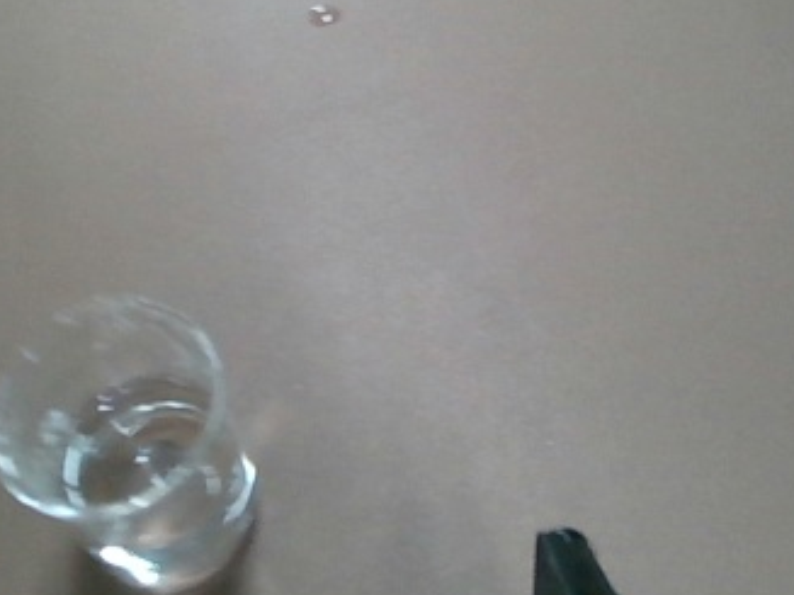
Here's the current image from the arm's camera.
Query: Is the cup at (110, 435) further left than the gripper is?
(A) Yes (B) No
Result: (A)
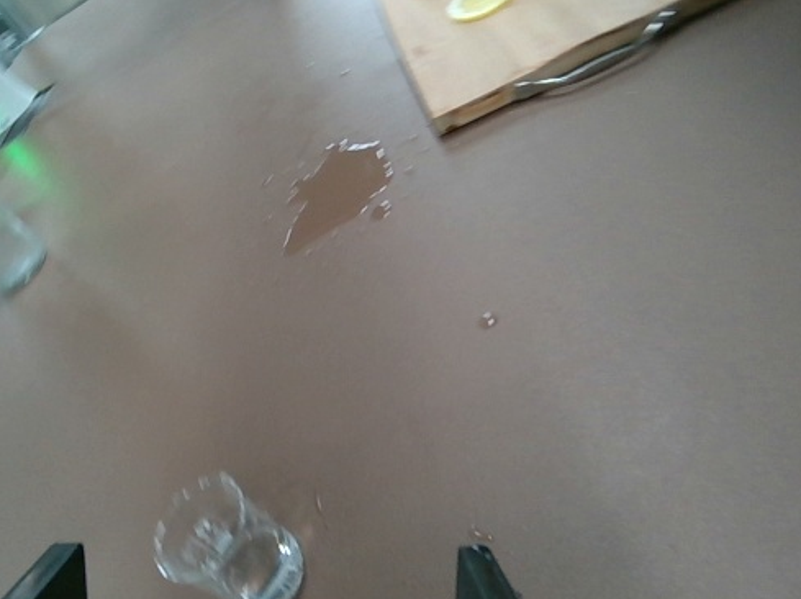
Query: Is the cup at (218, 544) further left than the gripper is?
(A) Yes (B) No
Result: (A)
